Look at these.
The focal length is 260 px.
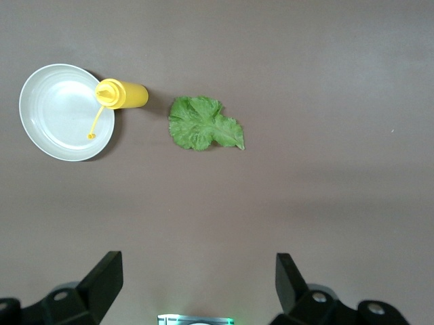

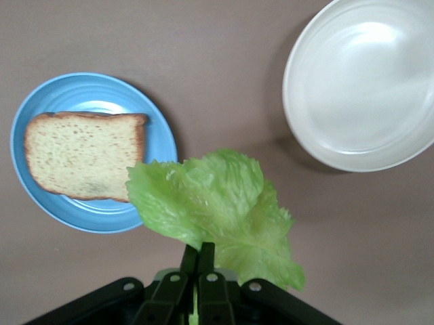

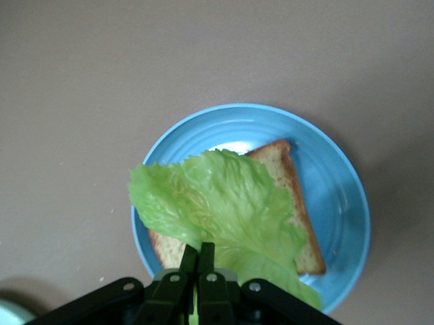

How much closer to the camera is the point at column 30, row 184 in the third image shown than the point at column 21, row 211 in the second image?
0.05 m
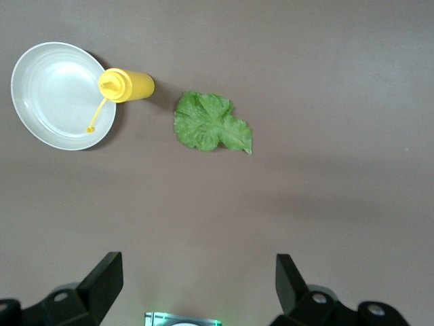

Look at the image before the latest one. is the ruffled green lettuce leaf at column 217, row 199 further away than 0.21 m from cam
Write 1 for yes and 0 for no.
0
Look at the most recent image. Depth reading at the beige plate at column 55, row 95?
0.51 m
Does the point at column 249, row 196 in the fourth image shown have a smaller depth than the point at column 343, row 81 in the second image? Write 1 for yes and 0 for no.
0
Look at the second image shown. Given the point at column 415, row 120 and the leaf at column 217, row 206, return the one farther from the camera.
the point at column 415, row 120
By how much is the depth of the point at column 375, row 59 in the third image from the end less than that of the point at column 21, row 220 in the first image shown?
0.33 m
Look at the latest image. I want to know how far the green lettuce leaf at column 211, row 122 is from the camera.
0.51 m
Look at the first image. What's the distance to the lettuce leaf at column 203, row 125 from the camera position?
0.54 m
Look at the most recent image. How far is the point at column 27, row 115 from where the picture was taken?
0.51 m
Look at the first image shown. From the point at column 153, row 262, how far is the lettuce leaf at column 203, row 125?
0.36 m
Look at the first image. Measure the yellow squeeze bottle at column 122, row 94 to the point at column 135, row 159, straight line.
0.20 m
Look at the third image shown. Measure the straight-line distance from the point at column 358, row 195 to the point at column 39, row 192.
0.34 m
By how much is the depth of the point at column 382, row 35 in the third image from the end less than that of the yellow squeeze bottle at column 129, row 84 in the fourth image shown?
0.09 m
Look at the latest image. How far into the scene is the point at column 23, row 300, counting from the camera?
0.66 m
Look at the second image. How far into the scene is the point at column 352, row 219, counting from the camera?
0.36 m
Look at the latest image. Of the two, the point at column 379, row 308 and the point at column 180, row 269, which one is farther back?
the point at column 180, row 269
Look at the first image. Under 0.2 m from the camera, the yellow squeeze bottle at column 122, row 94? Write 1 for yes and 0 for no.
0
